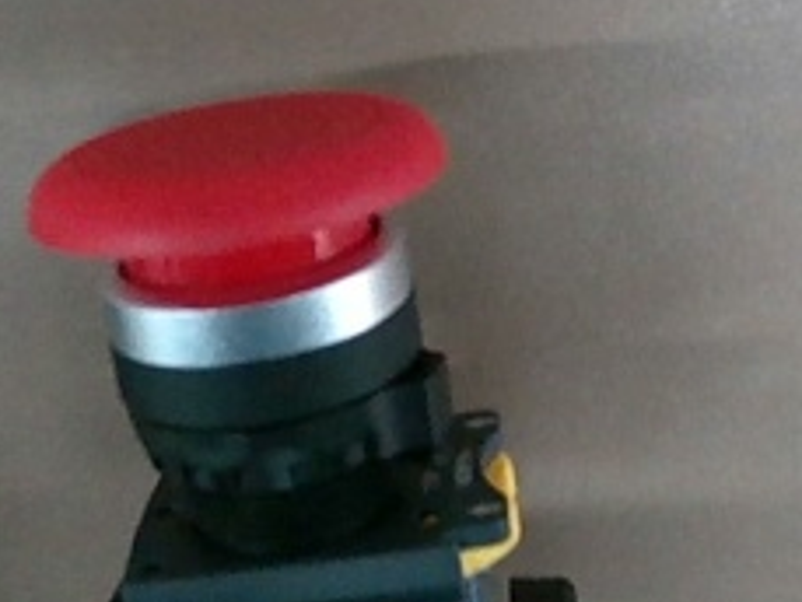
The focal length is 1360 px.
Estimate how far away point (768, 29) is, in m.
0.161
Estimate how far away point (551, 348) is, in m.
0.172
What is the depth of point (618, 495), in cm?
17.6
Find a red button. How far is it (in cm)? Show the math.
Pixel: (239, 201)
Edges: (29, 227), (436, 176)
Size in pixels = sqrt((436 - 29)^2 + (227 - 176)^2) = 410 px
Physical size: about 4.1 cm
Distance from the camera = focal length * physical size / size in pixels = 1360 * 4.1 / 410 = 13.6 cm
